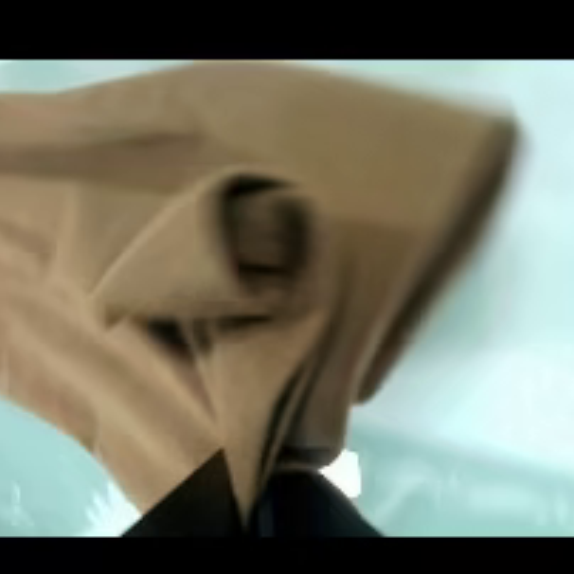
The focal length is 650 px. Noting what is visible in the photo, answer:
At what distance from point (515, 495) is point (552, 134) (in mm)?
125

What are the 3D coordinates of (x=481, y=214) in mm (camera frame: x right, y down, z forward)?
(59, -22, 205)

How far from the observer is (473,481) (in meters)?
0.240

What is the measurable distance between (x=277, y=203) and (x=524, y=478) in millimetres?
129

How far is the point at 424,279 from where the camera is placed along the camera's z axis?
0.223 metres

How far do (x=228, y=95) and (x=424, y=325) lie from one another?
0.348ft

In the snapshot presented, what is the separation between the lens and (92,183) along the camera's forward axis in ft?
0.845

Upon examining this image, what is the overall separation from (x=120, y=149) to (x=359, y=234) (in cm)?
10.0

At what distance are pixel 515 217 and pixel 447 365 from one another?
5.7 centimetres

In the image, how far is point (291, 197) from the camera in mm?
229

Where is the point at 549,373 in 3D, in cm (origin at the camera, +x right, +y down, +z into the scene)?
(8.3, 2.8, 21.1)

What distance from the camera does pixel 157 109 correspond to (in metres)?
0.246

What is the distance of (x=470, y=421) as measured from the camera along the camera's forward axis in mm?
233

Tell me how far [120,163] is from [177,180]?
27mm

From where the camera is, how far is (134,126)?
0.821ft

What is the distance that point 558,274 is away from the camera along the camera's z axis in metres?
0.196

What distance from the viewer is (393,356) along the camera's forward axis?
0.792ft

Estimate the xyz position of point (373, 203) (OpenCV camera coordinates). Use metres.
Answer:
(0.028, -0.027, 0.218)
